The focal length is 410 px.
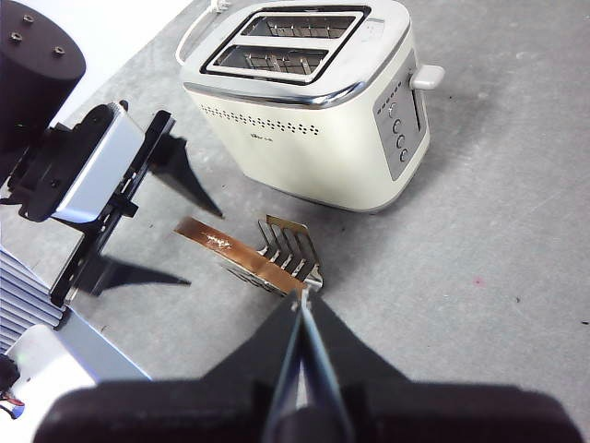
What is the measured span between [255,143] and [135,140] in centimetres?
20.7

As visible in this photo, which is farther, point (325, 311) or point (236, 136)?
point (236, 136)

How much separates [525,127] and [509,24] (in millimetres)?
209

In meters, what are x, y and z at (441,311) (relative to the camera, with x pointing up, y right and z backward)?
(-0.086, 0.131, -0.393)

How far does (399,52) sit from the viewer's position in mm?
371

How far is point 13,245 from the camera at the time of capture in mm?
701

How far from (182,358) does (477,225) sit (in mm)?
348

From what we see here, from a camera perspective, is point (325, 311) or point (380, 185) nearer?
point (325, 311)

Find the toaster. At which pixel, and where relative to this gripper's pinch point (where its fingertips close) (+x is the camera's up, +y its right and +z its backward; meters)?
[314,101], offset (0.131, 0.010, -0.234)

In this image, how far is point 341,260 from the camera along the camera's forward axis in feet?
1.520

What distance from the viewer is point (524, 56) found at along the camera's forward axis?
546 mm

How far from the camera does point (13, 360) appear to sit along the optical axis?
21.64 inches

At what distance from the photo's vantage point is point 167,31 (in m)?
1.003

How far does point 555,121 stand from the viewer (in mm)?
471

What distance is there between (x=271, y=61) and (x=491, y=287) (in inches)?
12.33

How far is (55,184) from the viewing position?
0.800ft

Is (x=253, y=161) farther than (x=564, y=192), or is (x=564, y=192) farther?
(x=253, y=161)

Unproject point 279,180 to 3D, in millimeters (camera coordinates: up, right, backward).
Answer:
(49, -28, -514)
